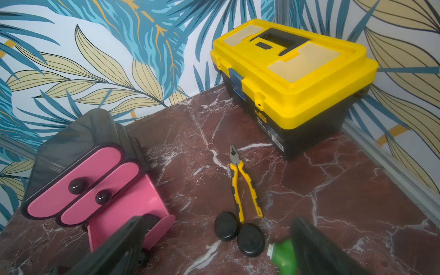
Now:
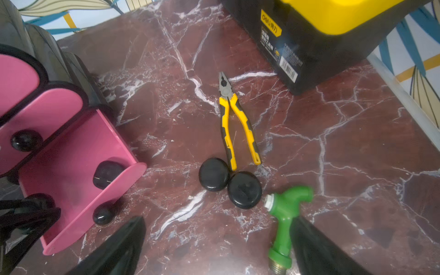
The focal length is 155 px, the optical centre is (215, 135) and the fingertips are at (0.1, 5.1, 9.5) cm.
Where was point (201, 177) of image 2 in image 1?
[216, 228]
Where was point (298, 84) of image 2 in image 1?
[287, 153]
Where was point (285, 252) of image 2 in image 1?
out of view
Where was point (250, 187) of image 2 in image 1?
[254, 237]
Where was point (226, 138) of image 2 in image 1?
[235, 195]
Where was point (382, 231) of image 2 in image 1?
out of view
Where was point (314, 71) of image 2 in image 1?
[293, 145]
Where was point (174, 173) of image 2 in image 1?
[196, 224]
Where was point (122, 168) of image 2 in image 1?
[158, 219]
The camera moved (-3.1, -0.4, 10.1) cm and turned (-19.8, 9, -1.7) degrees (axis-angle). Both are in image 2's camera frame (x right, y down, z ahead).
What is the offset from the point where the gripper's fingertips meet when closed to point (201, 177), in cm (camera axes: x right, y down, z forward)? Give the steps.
Match in image 1: (216, 228)
Lens distortion: small, but non-square pixels can throw off triangulation
Depth ≈ 23.9 cm
Right of the camera ≈ -2.3 cm
Down from the camera ≈ 6.1 cm
Offset = (right, down, depth) - fingertips = (-2.3, 6.1, 23.9) - (0.1, 5.1, 9.5) = (-2.4, 1.0, 14.4) cm
Between the fingers? no
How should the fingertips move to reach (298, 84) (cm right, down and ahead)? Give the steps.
Match in image 1: (287, 153)
Lens distortion: small
Corrected for the turn = (287, 153) rotated by (19.8, -9, 1.7) degrees = (260, 101)
Shift in x = 260 - 298 = -38 px
Pixels from centre = 260 - 215 = 45 px
Depth = (focal length * move right - pixels from centre * move ahead) / shift = (155 * (-3.1) - 45 * 10.1) / (-38) = (-480.5 - 454.5) / (-38) = -935 / (-38) = 24.6 cm
Right of the camera ≈ 13.1 cm
Down from the camera ≈ -7.5 cm
Offset = (right, down, depth) - fingertips = (13.1, -7.5, 24.6) - (0.1, 5.1, 9.5) = (13.0, -12.6, 15.1) cm
Between the fingers? no
